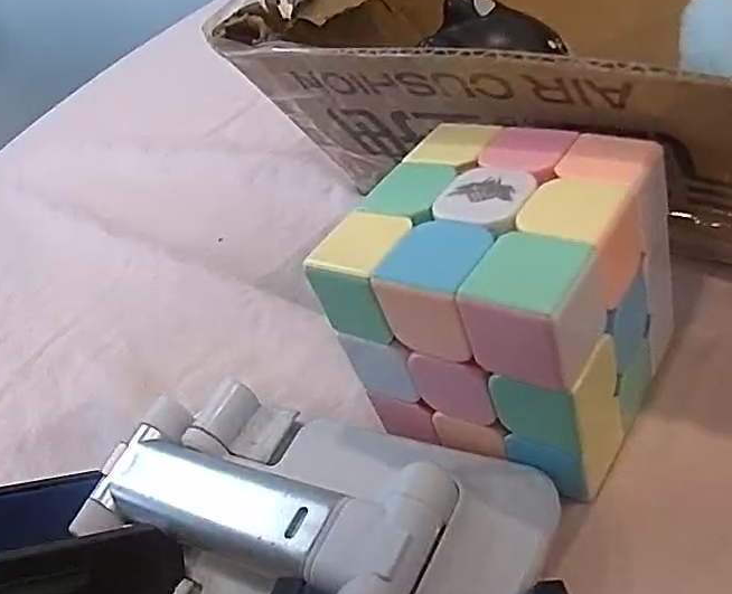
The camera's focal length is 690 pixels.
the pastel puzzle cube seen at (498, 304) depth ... 11cm
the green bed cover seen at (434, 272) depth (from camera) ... green bed cover not found
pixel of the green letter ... not in frame
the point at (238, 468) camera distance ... 14cm
